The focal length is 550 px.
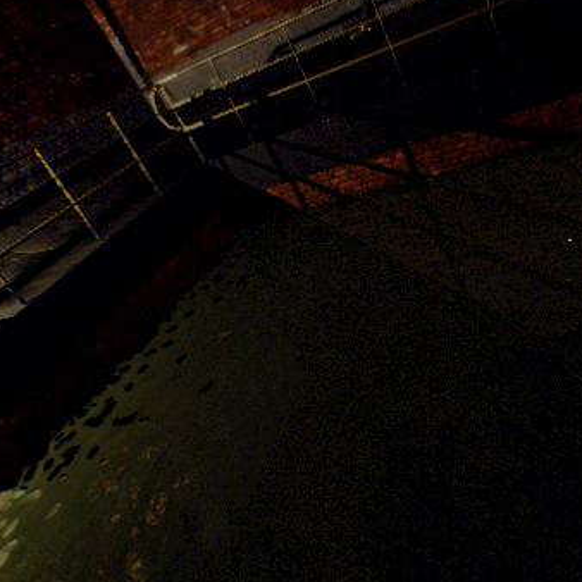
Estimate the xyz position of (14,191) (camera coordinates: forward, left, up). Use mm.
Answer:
(8731, 4049, 1524)

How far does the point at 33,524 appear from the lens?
19.8 feet

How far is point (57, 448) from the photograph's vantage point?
20.8 ft

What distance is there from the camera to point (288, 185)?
836 cm

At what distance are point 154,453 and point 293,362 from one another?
3218 millimetres

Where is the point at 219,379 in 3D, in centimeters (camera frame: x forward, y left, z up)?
(838, 98, -126)

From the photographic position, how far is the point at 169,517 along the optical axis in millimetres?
7359

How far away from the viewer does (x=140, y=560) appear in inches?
274

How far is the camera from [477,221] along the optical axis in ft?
24.3

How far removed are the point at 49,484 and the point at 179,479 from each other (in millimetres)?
1774

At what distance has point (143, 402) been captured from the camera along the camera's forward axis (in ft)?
23.9

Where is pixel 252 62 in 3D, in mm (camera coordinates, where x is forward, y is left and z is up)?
(9803, 646, 4135)

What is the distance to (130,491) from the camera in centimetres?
696

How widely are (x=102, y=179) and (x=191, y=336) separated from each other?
132 inches

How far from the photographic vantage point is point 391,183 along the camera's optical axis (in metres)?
7.61

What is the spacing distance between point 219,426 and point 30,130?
5.46m
